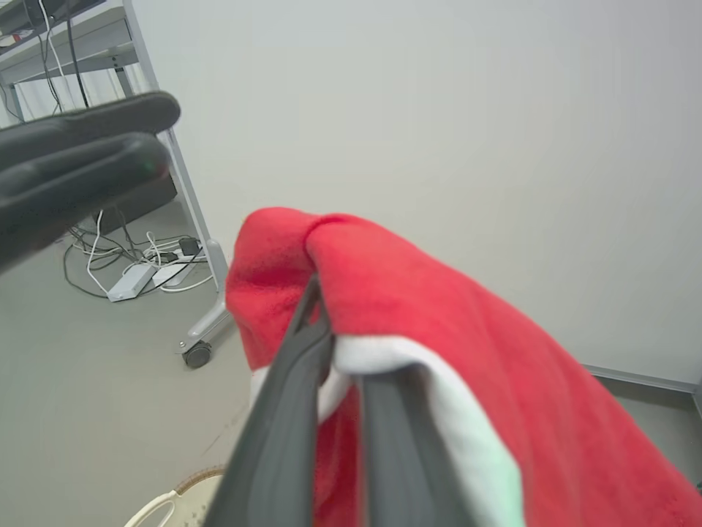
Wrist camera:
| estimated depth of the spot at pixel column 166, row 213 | 1.923 m |
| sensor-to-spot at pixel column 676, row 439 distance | 0.551 m |
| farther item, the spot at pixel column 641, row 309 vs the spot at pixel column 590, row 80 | the spot at pixel column 641, row 309 |
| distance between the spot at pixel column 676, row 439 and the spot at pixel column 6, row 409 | 1.354 m |
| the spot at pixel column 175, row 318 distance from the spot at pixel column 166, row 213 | 1.114 m |
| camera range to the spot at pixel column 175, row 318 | 1.026 m |
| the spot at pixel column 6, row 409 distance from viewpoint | 0.794 m |
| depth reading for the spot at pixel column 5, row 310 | 1.205 m |
